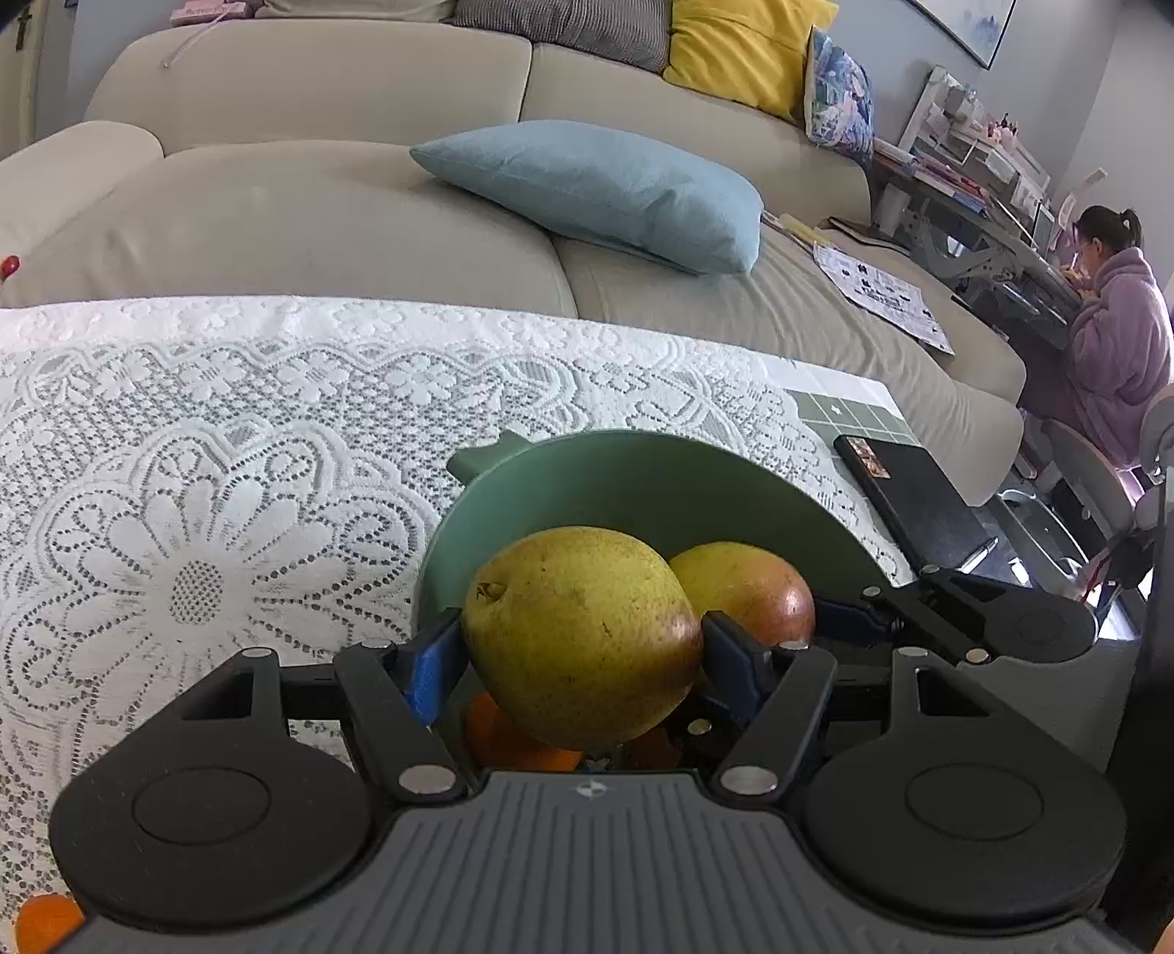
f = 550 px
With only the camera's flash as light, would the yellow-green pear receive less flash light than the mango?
No.
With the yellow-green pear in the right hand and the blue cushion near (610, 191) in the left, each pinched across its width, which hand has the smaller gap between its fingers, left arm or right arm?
Right arm.
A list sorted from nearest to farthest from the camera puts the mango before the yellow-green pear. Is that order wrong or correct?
Wrong.
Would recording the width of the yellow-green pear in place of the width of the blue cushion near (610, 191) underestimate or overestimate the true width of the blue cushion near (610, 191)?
Underestimate.
